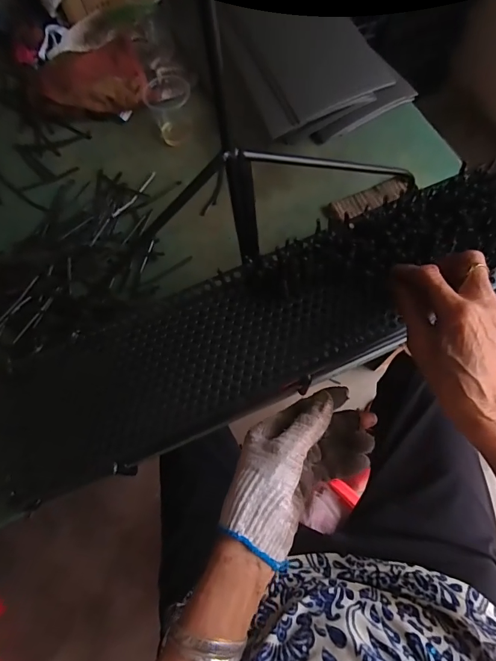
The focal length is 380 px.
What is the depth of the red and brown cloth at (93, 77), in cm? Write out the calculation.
Edge pixels: (30, 102), (143, 67)
Actual size ≈ 18.7 cm
Apparent size = √((143 − 30)² + (102 − 67)²) = 118 px
Distance = focal length × actual size ÷ apparent size = 380 × 18.7 ÷ 118 = 60.2 cm
